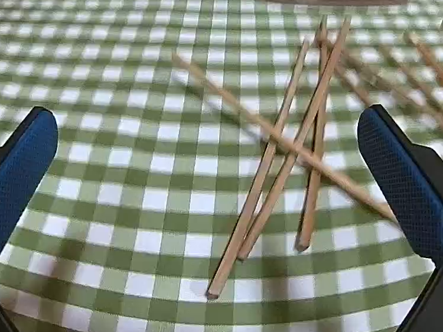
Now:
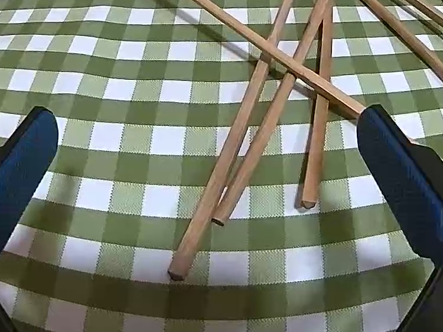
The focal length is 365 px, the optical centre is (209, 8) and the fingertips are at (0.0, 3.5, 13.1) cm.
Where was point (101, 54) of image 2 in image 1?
[145, 134]
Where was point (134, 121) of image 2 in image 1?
[176, 188]
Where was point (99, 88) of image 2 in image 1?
[146, 162]
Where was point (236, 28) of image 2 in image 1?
[250, 116]
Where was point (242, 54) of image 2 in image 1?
[255, 136]
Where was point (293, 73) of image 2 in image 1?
[294, 153]
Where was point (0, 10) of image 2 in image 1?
[49, 87]
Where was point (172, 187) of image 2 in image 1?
[207, 235]
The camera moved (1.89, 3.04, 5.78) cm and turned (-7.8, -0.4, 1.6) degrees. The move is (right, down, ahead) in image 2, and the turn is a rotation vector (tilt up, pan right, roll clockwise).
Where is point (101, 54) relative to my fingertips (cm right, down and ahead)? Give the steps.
Match in image 1: (145, 134)
Lens distortion: small
Without the rotation = (145, 134) rotated by (7.8, 0.4, -1.6) degrees = (153, 82)
Parallax in x = 153 - 101 = 52 px
Pixels from centre = 153 - 209 = -56 px
Depth = (focal length · move right - pixels from centre · move ahead) / parallax = (365 · 1.89 - (-56) · 5.78) / 52 = (689.85 - (-323.68)) / 52 = 1013.53 / 52 = 19.5 cm
Right of the camera ≈ -5.9 cm
Down from the camera ≈ 2.5 cm
Offset = (right, down, depth) - fingertips = (-5.9, 2.5, 19.5) - (0.0, 3.5, 13.1) = (-5.9, -1.0, 6.4) cm
Would closing now pinch that exact spot? no
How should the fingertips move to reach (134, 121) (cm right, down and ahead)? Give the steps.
Match in image 1: (176, 188)
Lens distortion: large, but it has little effect on this depth
Without the rotation = (176, 188) rotated by (7.8, 0.4, -1.6) degrees = (184, 130)
Parallax in x = 184 - 134 = 50 px
Pixels from centre = 184 - 209 = -25 px
Depth = (focal length · move right - pixels from centre · move ahead) / parallax = (365 · 1.89 - (-25) · 5.78) / 50 = (689.85 - (-144.5)) / 50 = 834.35 / 50 = 16.7 cm
Right of the camera ≈ -3.6 cm
Down from the camera ≈ 5.4 cm
Offset = (right, down, depth) - fingertips = (-3.6, 5.4, 16.7) - (0.0, 3.5, 13.1) = (-3.6, 1.9, 3.6) cm
Would closing now pinch that exact spot? no
